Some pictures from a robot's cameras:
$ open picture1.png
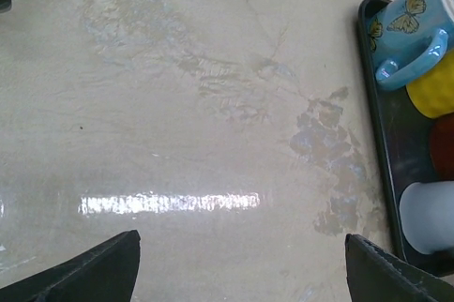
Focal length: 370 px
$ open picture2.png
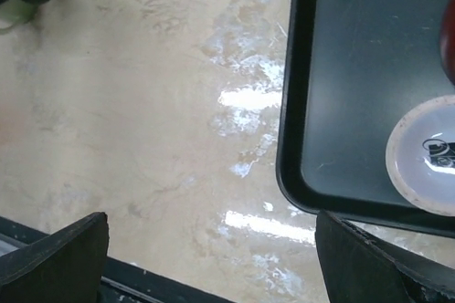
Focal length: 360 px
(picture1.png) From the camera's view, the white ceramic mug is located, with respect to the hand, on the right.
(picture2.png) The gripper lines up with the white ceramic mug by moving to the right.
